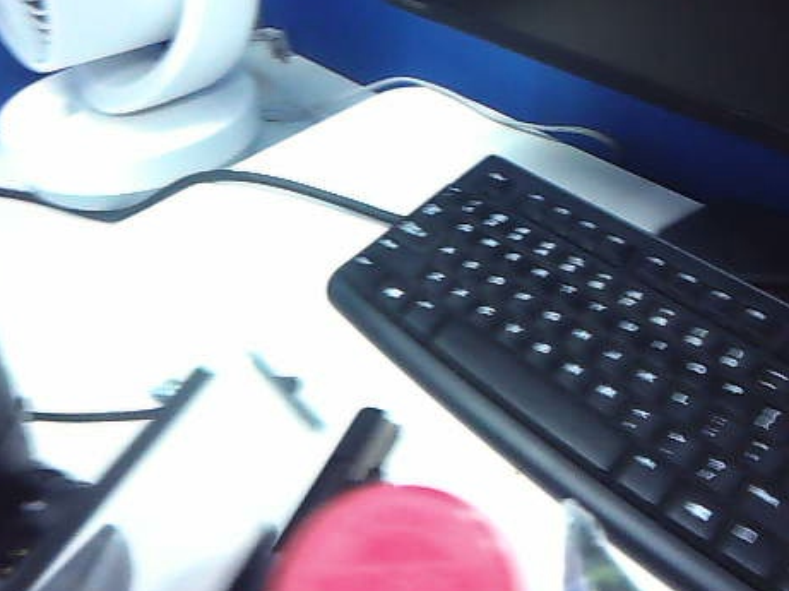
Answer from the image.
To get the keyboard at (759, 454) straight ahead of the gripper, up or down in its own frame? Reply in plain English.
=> In the gripper's own frame, pointing straight at the keyboard at (759, 454) requires the gripper to move down.
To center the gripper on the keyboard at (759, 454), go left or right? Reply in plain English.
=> With the gripper as reference, the keyboard sits to the right.
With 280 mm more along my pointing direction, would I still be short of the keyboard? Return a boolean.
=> false
